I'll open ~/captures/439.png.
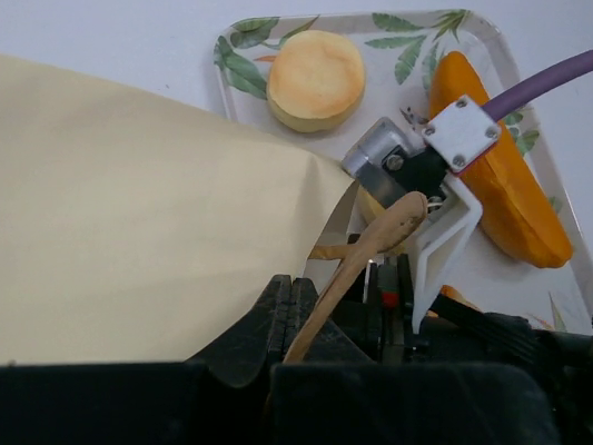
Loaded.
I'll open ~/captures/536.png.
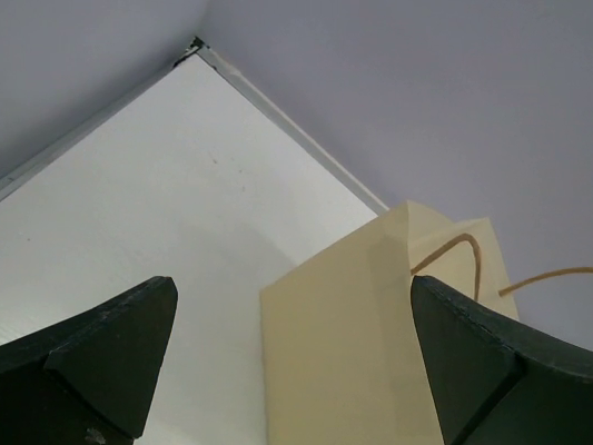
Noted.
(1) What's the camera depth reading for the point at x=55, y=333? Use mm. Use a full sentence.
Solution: The image puts the point at x=55, y=333 at a depth of 96 millimeters.
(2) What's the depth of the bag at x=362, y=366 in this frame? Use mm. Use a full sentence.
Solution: Measured from the camera, the bag at x=362, y=366 is 354 millimeters away.
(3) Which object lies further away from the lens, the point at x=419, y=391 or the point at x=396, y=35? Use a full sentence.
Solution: Of the point at x=419, y=391 and the point at x=396, y=35, the more remote from the camera is the point at x=396, y=35.
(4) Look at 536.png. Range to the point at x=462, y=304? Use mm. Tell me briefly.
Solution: The point at x=462, y=304 sits 113 millimeters from the camera.
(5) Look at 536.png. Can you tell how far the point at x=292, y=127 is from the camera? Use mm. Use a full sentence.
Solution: From where the picture was taken, the point at x=292, y=127 is about 703 millimeters away.
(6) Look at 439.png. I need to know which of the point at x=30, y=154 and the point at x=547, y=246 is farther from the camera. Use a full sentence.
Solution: Between the point at x=30, y=154 and the point at x=547, y=246, the one lying at greater depth is the point at x=547, y=246.
